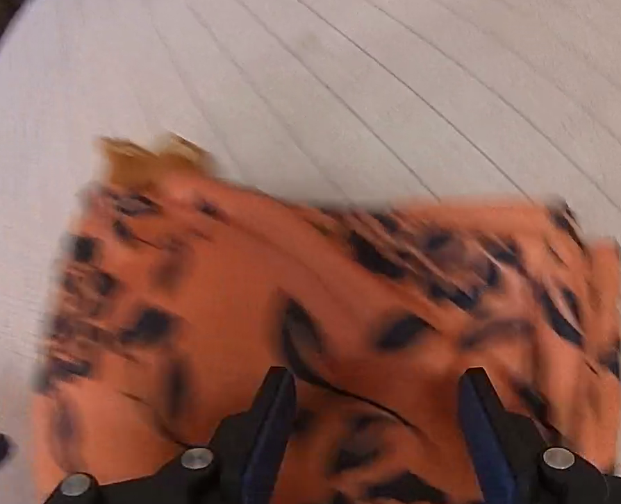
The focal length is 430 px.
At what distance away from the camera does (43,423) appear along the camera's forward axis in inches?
5.69

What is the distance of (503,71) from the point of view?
0.212m

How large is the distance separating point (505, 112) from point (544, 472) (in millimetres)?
191

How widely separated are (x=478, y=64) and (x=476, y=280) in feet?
0.501

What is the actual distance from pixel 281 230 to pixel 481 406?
0.309 feet

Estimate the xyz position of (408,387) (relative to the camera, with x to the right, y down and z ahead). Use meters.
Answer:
(0.030, 0.043, 0.128)

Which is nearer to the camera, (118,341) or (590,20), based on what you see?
(118,341)

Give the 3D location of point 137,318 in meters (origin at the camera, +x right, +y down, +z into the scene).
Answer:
(-0.067, 0.025, 0.154)

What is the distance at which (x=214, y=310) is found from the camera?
0.150 metres

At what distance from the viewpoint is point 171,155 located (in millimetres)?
218

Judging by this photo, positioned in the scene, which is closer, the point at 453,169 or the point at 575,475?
the point at 575,475

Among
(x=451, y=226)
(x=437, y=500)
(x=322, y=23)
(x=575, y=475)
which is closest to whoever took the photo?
(x=575, y=475)

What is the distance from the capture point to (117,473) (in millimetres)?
128

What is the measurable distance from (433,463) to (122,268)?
141 mm

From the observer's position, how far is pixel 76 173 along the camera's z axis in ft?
0.921

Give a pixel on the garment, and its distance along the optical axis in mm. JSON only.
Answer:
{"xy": [335, 302], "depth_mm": 141}

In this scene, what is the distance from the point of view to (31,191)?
0.993 ft

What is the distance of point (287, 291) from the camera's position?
5.77 inches
